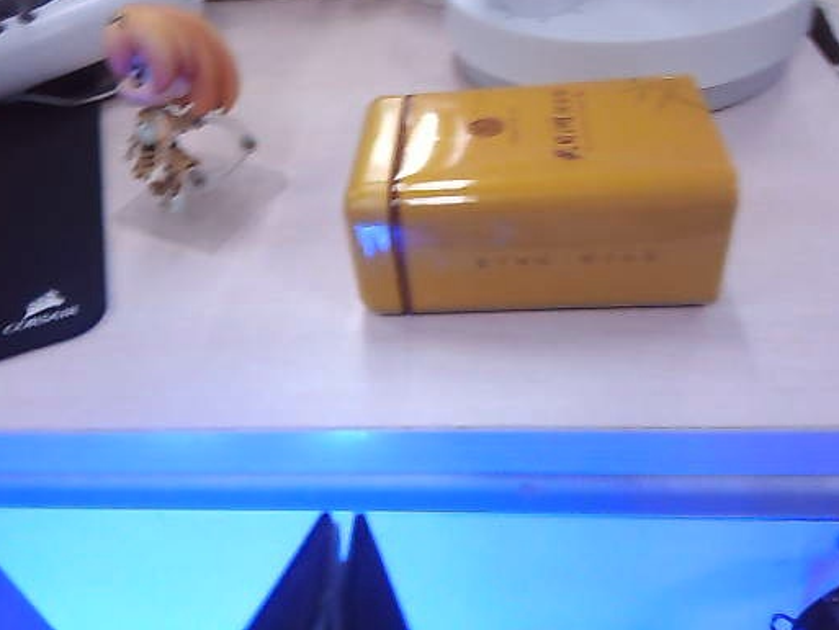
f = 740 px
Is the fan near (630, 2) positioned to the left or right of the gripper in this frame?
right
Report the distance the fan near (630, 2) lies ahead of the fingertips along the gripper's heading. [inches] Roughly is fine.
13
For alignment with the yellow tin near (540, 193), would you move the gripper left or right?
right
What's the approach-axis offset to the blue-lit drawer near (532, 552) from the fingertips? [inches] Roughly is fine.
5
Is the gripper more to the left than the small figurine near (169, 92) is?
Nope
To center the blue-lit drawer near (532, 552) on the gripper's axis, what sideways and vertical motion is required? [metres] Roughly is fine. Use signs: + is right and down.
+0.06, +0.19
